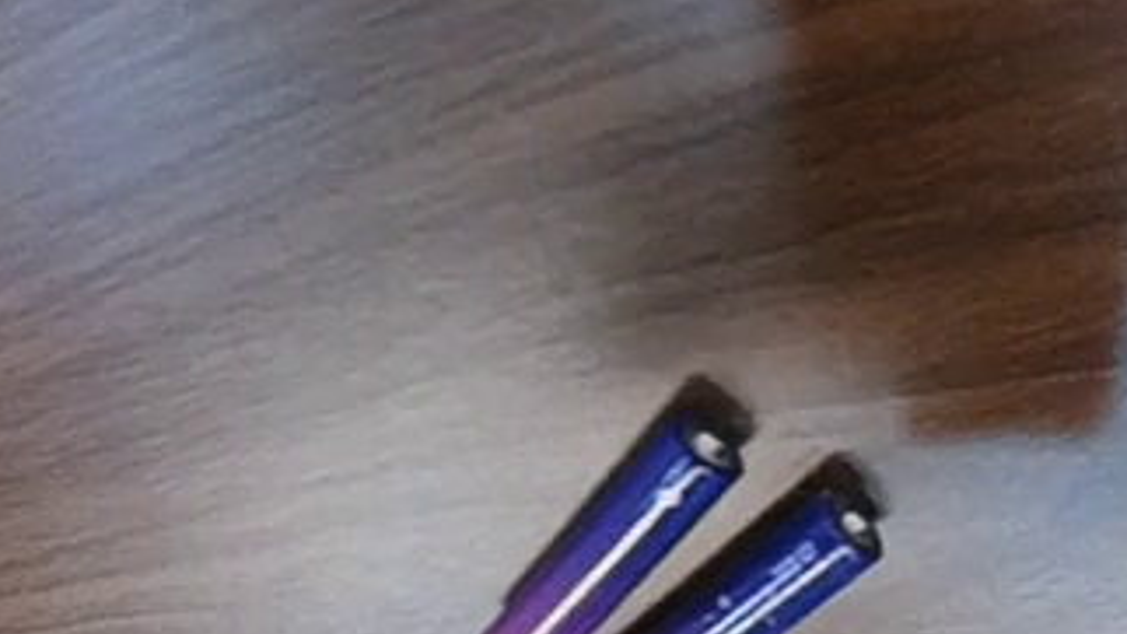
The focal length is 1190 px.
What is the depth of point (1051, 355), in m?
0.126
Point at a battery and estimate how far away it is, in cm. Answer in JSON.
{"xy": [680, 464], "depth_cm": 12.8}
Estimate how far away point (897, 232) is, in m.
0.125
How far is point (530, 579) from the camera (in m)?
0.148
